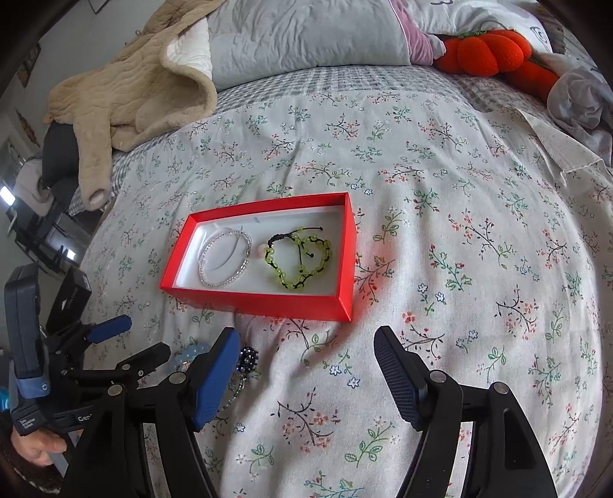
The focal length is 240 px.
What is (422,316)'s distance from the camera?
0.182 metres

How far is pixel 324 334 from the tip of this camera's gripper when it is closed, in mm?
69

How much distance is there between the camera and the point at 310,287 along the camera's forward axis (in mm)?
174

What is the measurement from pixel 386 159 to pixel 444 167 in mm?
81

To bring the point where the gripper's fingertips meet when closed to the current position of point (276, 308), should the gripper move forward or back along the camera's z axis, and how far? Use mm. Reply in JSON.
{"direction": "forward", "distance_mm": 57}

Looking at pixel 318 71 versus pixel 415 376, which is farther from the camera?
pixel 318 71

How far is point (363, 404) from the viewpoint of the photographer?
0.529 feet

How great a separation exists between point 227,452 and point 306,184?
301mm

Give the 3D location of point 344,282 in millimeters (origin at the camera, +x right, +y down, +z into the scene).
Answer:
(26, 9, 163)

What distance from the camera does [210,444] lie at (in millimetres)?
166

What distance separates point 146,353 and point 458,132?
481mm

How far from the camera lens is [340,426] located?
0.504 feet

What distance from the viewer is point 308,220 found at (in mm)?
202

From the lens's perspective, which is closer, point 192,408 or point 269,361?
point 192,408

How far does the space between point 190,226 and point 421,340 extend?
260mm

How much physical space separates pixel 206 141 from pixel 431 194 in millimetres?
433

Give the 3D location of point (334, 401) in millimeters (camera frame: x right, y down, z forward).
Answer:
(22, 104, 167)

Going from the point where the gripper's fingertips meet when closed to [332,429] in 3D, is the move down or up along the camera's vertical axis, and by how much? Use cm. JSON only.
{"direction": "down", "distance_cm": 8.8}

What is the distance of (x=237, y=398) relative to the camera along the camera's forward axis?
183mm

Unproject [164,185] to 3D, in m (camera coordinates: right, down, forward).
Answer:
(-0.304, -0.180, 0.413)

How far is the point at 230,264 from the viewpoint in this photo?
21.5 cm

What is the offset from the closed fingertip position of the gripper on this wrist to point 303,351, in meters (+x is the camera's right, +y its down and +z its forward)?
(-0.004, 0.033, 0.063)

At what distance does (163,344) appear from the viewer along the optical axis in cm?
16.5

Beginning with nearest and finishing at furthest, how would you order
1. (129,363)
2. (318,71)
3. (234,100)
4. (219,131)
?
1. (129,363)
2. (219,131)
3. (234,100)
4. (318,71)

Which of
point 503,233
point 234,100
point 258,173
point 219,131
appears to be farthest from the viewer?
point 234,100

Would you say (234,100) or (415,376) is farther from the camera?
(234,100)

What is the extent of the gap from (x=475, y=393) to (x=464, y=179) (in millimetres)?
264
